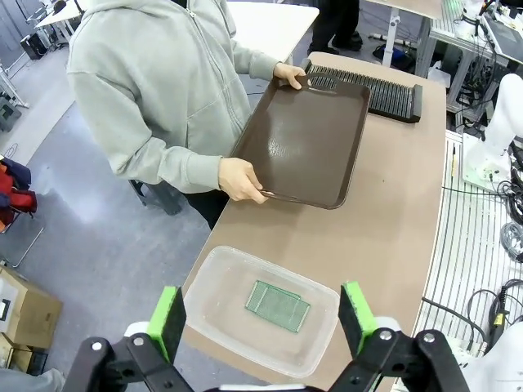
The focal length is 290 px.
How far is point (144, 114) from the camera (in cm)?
60.2
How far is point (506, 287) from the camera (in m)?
0.708
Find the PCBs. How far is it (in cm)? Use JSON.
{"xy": [278, 306], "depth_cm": 68.8}
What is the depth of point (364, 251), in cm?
73.0
